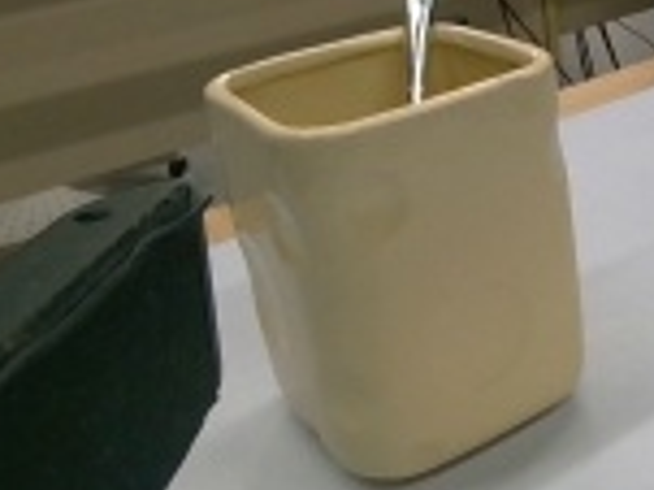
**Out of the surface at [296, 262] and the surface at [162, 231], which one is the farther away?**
surface at [296, 262]

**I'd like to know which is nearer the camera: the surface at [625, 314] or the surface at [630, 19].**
surface at [625, 314]

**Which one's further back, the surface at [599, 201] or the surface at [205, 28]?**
surface at [205, 28]

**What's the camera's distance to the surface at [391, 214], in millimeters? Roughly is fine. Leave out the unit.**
233

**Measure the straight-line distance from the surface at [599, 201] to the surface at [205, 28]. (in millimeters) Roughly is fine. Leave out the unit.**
1161

